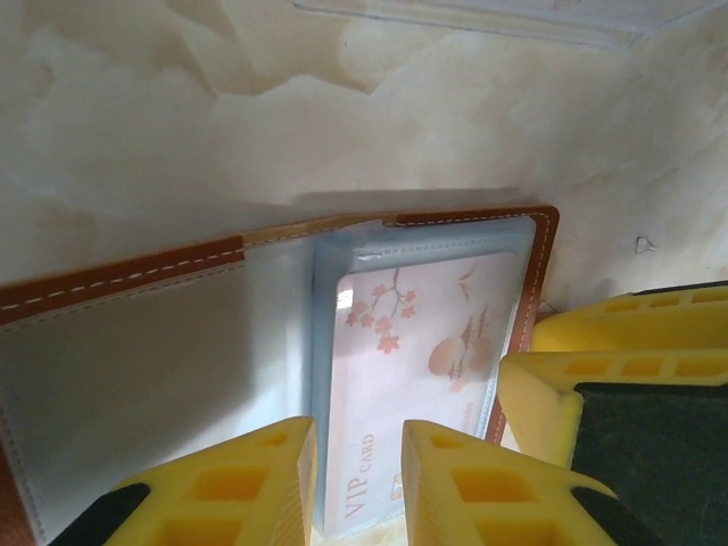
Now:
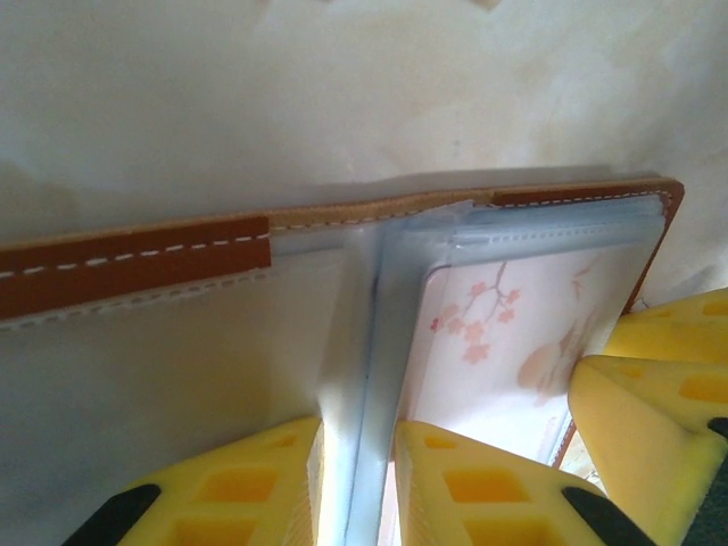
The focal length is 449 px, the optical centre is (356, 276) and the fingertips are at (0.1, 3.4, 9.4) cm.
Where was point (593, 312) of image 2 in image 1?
[485, 309]
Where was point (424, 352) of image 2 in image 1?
[345, 342]
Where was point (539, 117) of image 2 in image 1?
[421, 161]
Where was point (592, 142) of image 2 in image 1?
[466, 178]
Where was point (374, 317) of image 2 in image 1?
[314, 313]
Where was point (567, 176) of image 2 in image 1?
[451, 203]
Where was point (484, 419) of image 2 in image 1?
[406, 401]
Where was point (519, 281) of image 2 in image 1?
[412, 283]
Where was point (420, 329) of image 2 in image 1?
[338, 323]
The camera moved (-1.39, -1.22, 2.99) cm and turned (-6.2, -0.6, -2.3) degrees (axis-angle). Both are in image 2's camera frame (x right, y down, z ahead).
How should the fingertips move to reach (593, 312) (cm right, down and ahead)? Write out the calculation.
Match in image 1: (485, 309)
Lens distortion: small
Corrected for the turn = (485, 309) rotated by (6.2, 0.6, 2.3) degrees = (489, 266)
Disparity in x = 489 - 593 = -104 px
Pixels from centre = 489 - 356 = 133 px
Depth = (focal length × move right - pixels from centre × move ahead) / disparity = (449 × (-1.39) - 133 × 2.99) / (-104) = (-624.11 - 397.67) / (-104) = -1021.78 / (-104) = 9.8 cm
Right of the camera = (x - centre x) × depth / focal length = (593 - 356) × 9.8 / 449 = 5.2 cm
Down from the camera = (y - centre y) × depth / focal length = (312 - 276) × 9.8 / 449 = 0.8 cm
Offset = (right, down, depth) - fingertips = (5.2, 0.8, 9.8) - (0.1, 3.4, 9.4) = (5.1, -2.6, 0.4) cm
Is that point where the fingertips would close? no
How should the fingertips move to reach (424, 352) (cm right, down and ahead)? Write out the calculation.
Match in image 1: (345, 342)
Lens distortion: small
Corrected for the turn = (345, 342) rotated by (6.2, 0.6, 2.3) degrees = (348, 293)
Disparity in x = 348 - 424 = -76 px
Pixels from centre = 348 - 356 = -8 px
Depth = (focal length × move right - pixels from centre × move ahead) / disparity = (449 × (-1.39) - (-8) × 2.99) / (-76) = (-624.11 - (-23.92)) / (-76) = -600.19 / (-76) = 7.9 cm
Right of the camera = (x - centre x) × depth / focal length = (424 - 356) × 7.9 / 449 = 1.2 cm
Down from the camera = (y - centre y) × depth / focal length = (352 - 276) × 7.9 / 449 = 1.3 cm
Offset = (right, down, depth) - fingertips = (1.2, 1.3, 7.9) - (0.1, 3.4, 9.4) = (1.1, -2.1, -1.5) cm
Is that point where the fingertips would close? no
